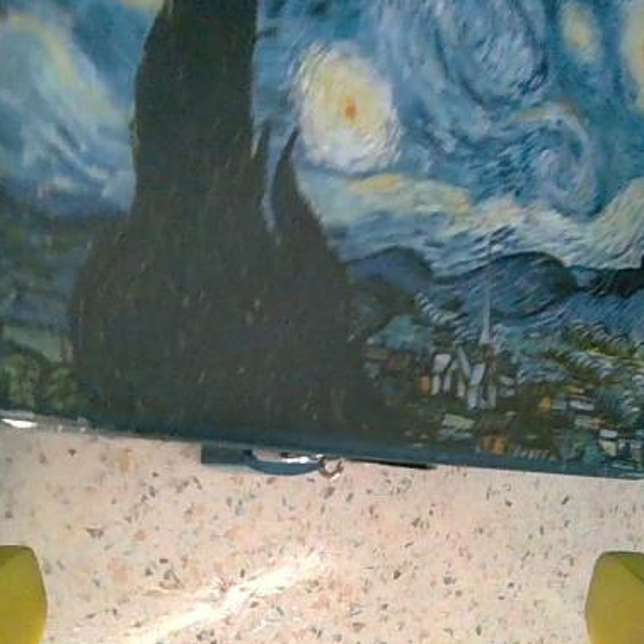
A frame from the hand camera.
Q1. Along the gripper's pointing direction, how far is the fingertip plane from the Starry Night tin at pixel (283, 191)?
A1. About 0.042 m

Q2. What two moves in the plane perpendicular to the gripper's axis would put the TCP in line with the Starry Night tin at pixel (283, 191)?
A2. 0.006 m to the left, then 0.045 m up

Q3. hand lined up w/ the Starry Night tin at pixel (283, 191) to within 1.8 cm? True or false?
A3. False

